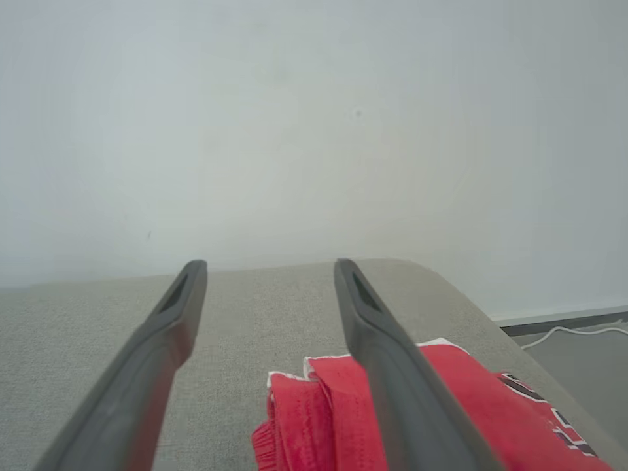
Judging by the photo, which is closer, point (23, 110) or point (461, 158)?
point (23, 110)

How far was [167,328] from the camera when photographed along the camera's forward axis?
0.075 m

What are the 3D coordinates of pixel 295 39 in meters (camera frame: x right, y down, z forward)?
(-0.028, -0.290, 0.467)

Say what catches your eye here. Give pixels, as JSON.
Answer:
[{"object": "white cable", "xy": [581, 332]}, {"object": "floor", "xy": [615, 379]}]

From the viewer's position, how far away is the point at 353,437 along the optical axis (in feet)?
0.492

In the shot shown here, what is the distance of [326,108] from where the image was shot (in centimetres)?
51.8

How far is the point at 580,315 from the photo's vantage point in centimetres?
82.0

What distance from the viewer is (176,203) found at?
0.531m

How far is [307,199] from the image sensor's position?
0.573 m

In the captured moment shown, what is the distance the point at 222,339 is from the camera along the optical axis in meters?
0.297

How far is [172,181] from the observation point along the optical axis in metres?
0.515

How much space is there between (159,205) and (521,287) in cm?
77.6

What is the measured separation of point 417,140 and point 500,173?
184 millimetres

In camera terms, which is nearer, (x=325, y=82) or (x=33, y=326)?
(x=33, y=326)

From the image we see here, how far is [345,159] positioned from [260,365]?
38.7 centimetres

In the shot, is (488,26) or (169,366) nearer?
(169,366)

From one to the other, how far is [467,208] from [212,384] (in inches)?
22.34

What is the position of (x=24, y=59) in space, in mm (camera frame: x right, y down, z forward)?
(-416, -255, 402)
